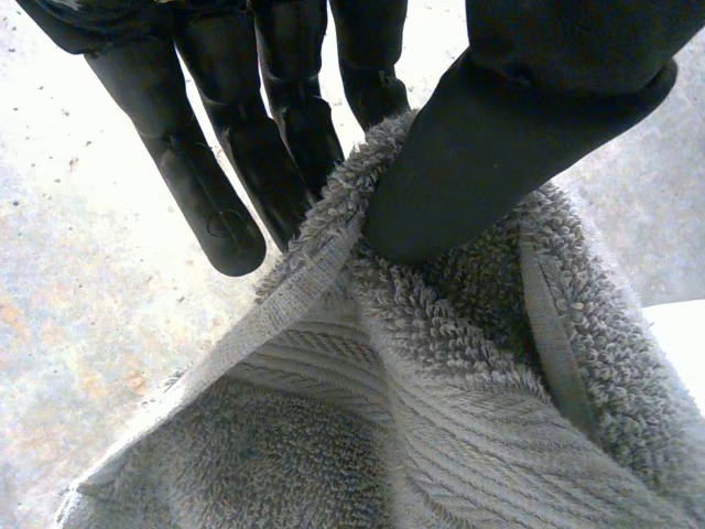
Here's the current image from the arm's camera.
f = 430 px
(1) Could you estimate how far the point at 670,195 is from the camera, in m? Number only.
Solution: 1.02
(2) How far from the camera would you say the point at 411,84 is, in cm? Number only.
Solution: 90
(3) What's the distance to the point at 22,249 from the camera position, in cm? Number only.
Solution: 65
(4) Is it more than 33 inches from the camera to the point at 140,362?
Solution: no
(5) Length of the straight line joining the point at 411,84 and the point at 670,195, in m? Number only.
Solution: 0.68
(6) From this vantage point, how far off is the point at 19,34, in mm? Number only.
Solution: 701
